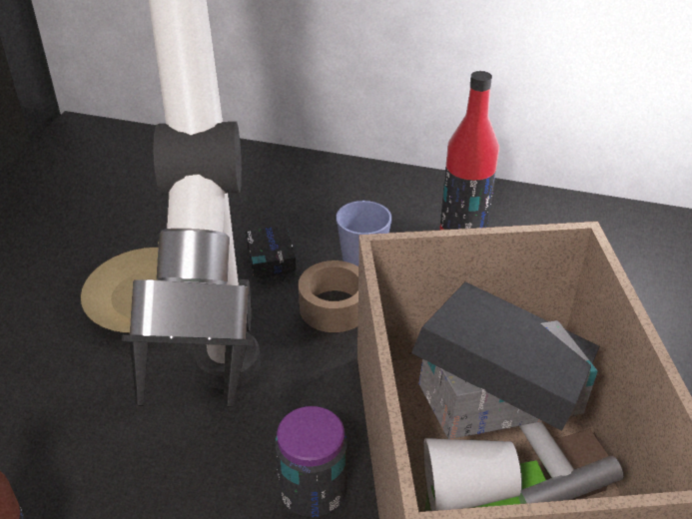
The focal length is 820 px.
Q: What's the camera depth reading for the jar at [312, 461]? Report lengths in centimeters.
A: That's 88.2 centimetres.
Q: Length of the straight line joining the jar at [312, 461] and the cup at [470, 472]? Report lengths in centimeters.
A: About 17.1 centimetres, straight-line.
Q: For this image, determine the depth of the cup at [470, 472]. Report lengths in centimeters.
A: Its depth is about 83.5 centimetres.
Q: depth of the bottle at [470, 163]
Report lengths in centimeters.
A: Around 119.5 centimetres.
